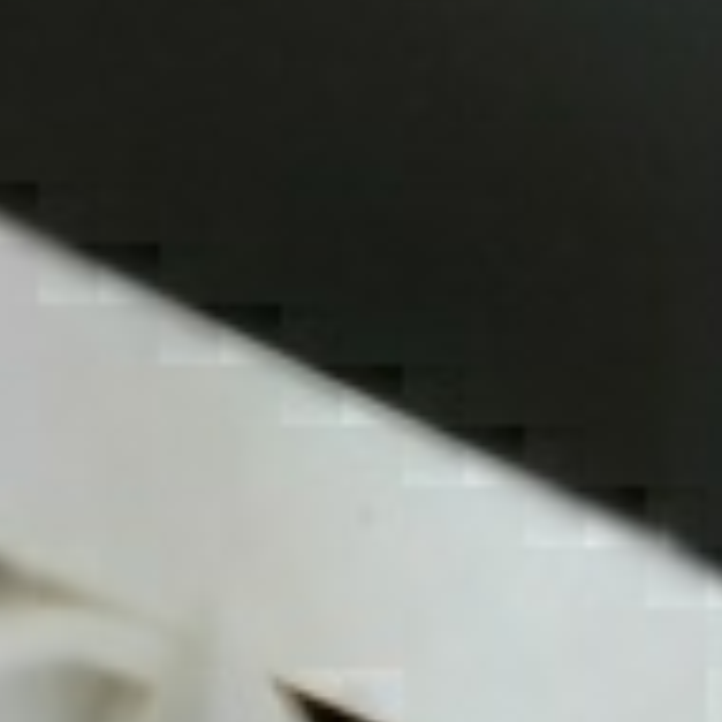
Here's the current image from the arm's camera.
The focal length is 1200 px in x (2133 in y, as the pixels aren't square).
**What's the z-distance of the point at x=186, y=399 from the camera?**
13.4 cm

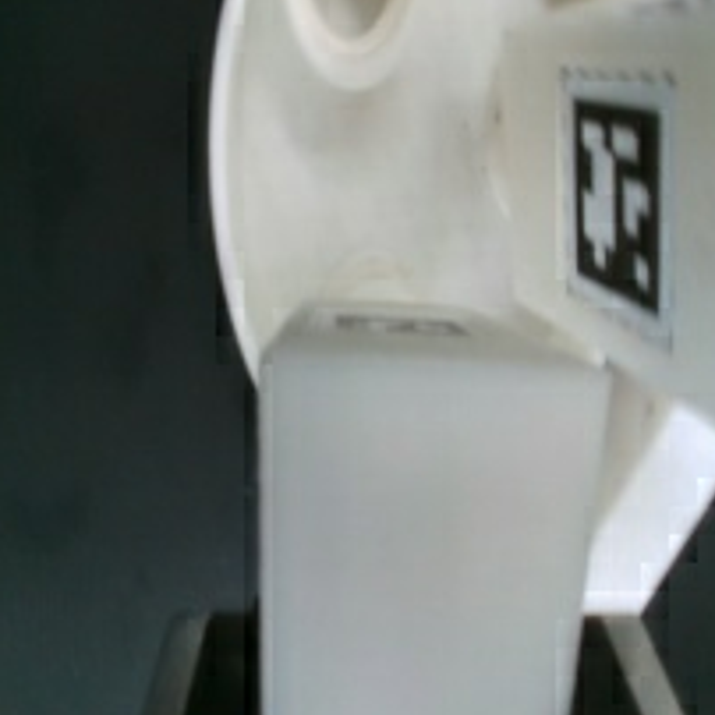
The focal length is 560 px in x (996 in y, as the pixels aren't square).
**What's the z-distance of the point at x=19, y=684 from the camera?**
17.5 cm

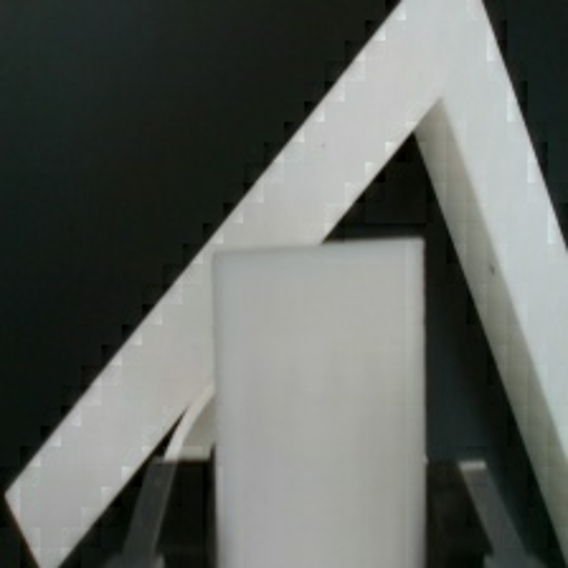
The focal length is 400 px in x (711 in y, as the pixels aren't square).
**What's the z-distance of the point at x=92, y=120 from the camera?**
14.8 cm

